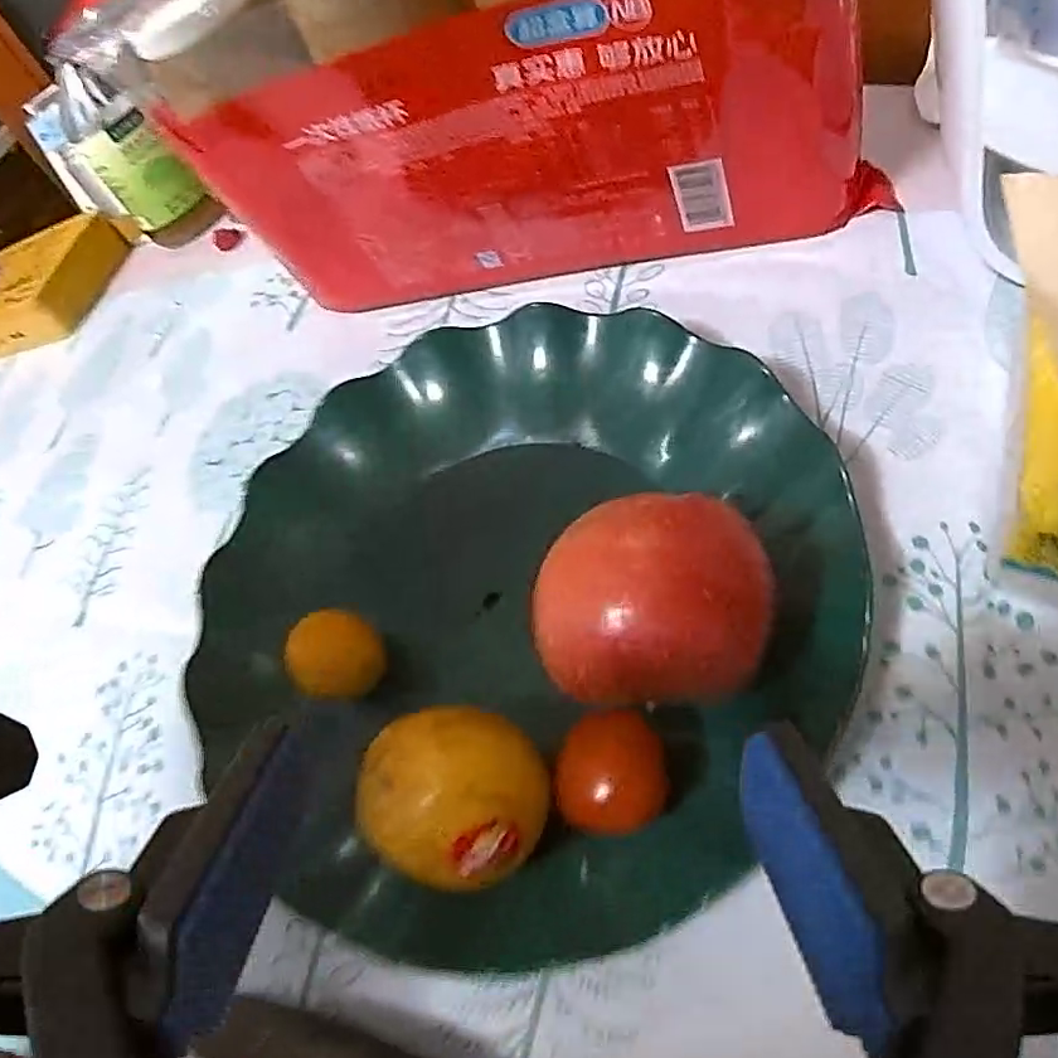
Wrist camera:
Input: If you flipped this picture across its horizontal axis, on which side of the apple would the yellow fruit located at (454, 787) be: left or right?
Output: left
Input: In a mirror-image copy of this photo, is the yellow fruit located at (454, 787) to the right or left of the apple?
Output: right
